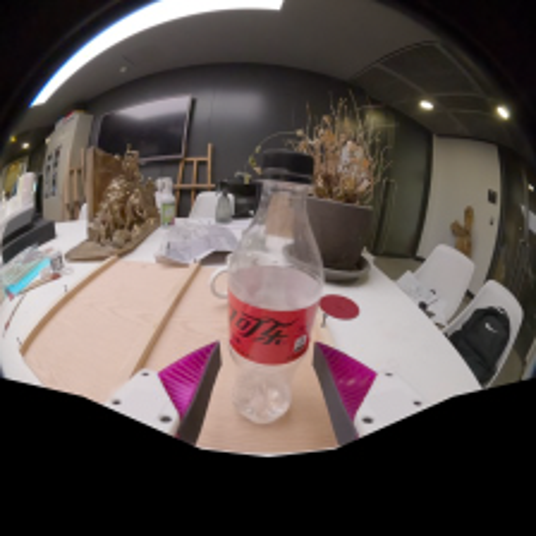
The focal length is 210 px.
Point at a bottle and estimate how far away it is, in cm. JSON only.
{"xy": [276, 273], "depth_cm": 11.0}
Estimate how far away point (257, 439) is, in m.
0.160
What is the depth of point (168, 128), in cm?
186.1
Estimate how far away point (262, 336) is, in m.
0.122
